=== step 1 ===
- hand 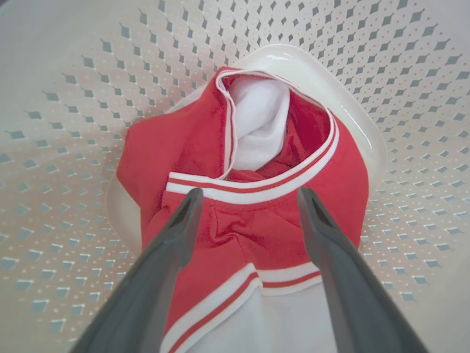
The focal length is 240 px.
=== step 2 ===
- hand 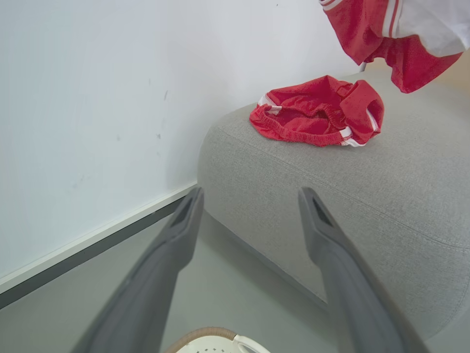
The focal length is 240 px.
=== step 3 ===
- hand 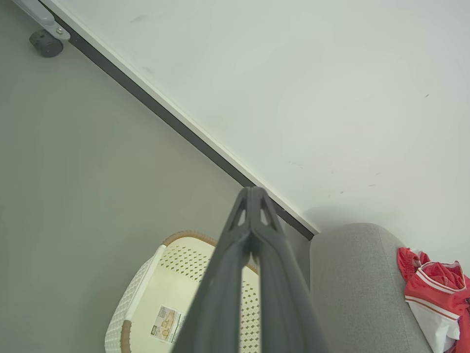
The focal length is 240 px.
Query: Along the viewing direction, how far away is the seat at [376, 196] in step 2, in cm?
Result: 34.3 centimeters
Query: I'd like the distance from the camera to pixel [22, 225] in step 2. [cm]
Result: 46.2 centimeters
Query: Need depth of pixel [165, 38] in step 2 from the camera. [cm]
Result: 50.6 centimeters
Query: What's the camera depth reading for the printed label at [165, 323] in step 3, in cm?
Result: 49.2 centimeters
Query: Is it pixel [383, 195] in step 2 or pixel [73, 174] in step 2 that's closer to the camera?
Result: pixel [383, 195] in step 2
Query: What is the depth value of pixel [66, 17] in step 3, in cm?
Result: 61.2 centimeters
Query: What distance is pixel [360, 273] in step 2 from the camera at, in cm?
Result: 7.0 centimeters
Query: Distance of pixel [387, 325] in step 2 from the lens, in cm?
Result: 5.4 centimeters
